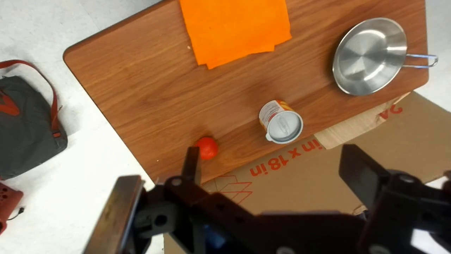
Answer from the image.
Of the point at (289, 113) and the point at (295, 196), the point at (295, 196) is higher.
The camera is 44.6 cm above the tabletop.
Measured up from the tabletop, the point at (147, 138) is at 0.0 cm.
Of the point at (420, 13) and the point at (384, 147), the point at (420, 13) is lower.
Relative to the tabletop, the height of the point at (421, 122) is 4.9 cm.
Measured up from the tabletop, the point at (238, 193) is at 4.5 cm.
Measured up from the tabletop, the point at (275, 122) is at 5.5 cm.
